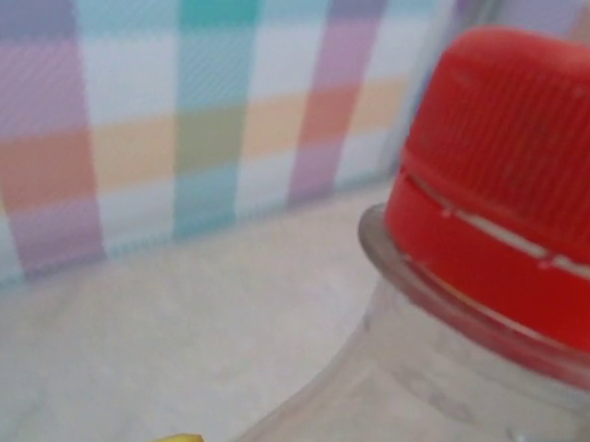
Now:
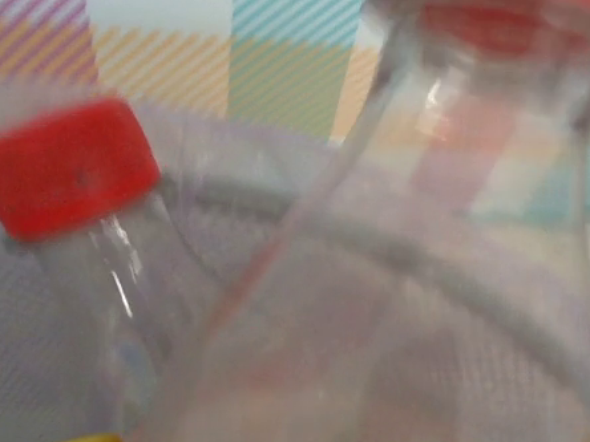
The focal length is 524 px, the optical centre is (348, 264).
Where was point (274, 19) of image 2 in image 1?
out of view
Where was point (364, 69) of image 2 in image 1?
out of view
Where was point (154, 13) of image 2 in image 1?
out of view
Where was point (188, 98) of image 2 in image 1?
out of view
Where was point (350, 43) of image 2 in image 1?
out of view
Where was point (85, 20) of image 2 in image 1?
out of view
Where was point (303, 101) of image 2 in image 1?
out of view
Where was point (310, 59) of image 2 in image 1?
out of view
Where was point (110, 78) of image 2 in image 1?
out of view
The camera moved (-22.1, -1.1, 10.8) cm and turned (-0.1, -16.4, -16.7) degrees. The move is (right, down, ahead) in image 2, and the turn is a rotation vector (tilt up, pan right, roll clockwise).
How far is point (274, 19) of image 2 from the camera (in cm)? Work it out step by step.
Same point in image 1: out of view, so can't triangulate
Depth ≈ 34.9 cm
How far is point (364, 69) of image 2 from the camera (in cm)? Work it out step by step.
Same point in image 1: out of view, so can't triangulate
Depth ≈ 39.8 cm
